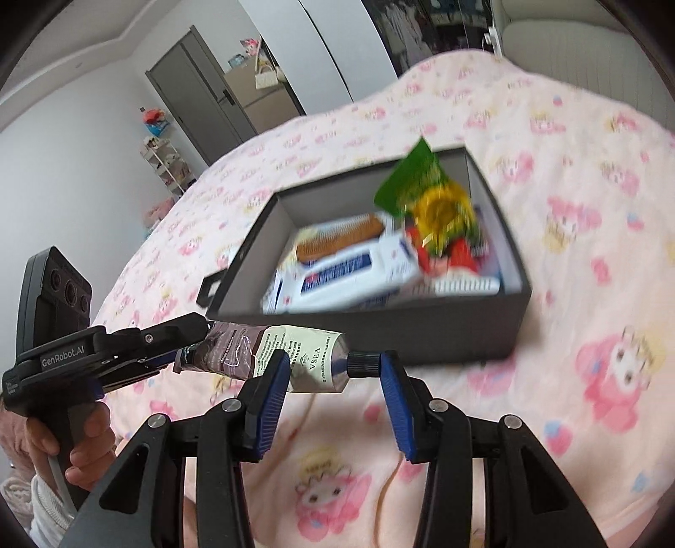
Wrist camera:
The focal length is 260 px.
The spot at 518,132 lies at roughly 0.338 metres from the camera.
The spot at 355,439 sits 0.208 metres from the camera.
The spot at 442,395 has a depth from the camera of 0.205 metres.
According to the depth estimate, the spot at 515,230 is 0.260 metres from the camera.
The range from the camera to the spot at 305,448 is 0.221 metres.
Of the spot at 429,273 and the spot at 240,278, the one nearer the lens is the spot at 429,273.
